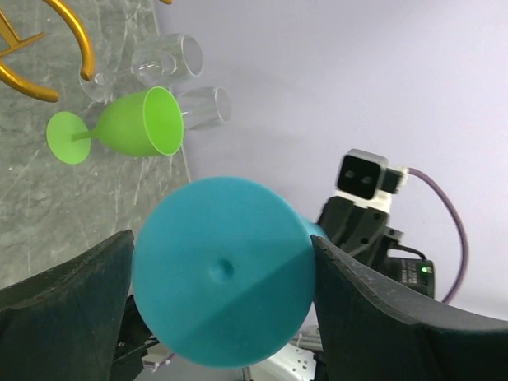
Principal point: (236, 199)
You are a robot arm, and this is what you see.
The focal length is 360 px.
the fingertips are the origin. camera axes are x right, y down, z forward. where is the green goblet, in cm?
(-10.6, -10.0, 25.7)
